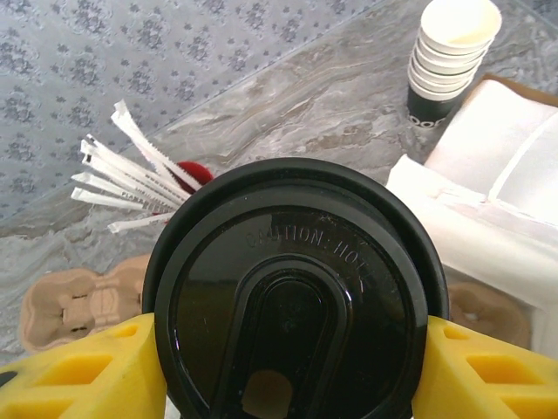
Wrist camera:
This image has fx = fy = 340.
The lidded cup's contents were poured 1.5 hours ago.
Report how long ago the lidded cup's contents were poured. The lidded cup's contents were poured 1.5 hours ago.
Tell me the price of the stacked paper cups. I can't tell the price of the stacked paper cups from the photo.
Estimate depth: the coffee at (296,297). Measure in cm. 8.5 cm, roughly.
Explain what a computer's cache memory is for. Cache memory keeps frequently used data close to the processor so it can be accessed faster.
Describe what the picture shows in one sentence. A yellow gripper holds a cup with a black lid above a grey marbled surface, with paper-wrapped sticks, a stack of paper cups, brown pulp carriers and white paper items around it.
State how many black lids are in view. One black lid.
